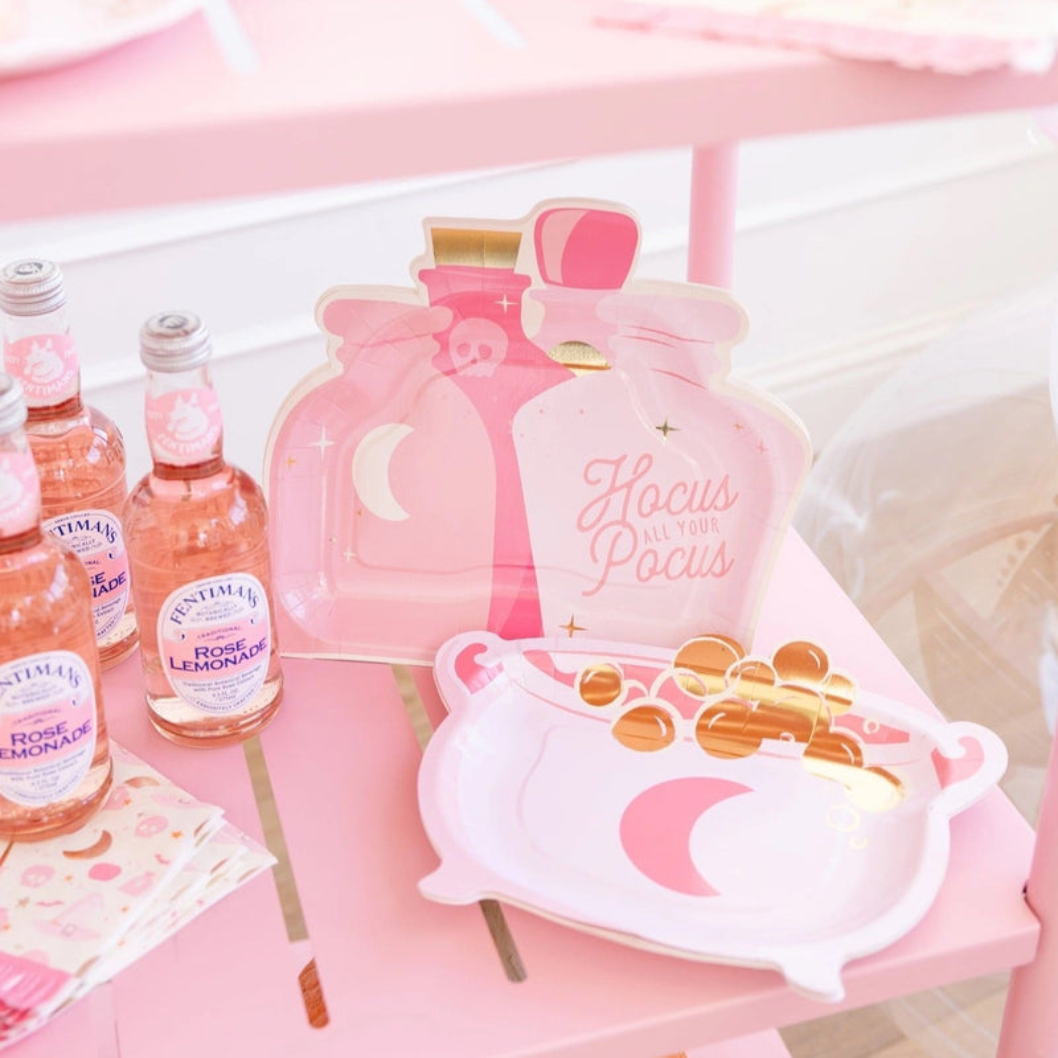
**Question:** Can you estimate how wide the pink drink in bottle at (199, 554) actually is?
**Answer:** Around 5.4 centimeters, I'd say.

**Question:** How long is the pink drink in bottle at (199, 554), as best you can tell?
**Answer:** 17.1 centimeters.

